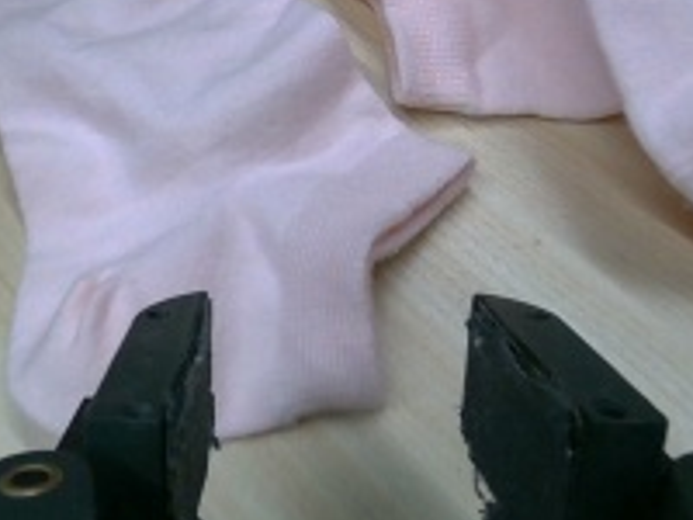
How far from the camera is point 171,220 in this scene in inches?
6.15

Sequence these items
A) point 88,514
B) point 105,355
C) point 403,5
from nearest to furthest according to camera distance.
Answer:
point 88,514 < point 105,355 < point 403,5

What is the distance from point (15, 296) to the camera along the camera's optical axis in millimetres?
152

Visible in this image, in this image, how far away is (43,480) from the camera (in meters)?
0.065

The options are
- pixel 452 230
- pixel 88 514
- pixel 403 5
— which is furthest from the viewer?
pixel 403 5

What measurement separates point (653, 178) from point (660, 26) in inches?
1.30

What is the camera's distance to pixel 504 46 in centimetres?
17.2

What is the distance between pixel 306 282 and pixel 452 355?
0.031 m

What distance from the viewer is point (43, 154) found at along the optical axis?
0.169 metres

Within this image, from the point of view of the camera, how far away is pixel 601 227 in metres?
0.151

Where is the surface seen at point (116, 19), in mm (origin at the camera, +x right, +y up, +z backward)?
(-59, 61, -190)

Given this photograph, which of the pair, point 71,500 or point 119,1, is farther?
point 119,1

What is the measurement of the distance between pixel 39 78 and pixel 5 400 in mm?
80

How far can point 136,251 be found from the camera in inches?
5.95

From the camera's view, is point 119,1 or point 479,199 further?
point 119,1

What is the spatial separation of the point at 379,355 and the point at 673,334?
5.2 centimetres

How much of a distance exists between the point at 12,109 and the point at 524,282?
0.122 metres

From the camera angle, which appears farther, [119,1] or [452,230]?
[119,1]

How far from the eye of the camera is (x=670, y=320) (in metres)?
0.141

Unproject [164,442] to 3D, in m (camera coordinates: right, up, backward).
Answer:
(-0.017, -0.017, -0.070)

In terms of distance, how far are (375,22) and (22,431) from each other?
12.1 cm

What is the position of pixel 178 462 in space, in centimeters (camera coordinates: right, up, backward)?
(-1.7, -2.1, -7.4)

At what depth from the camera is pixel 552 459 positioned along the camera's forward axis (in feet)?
0.247
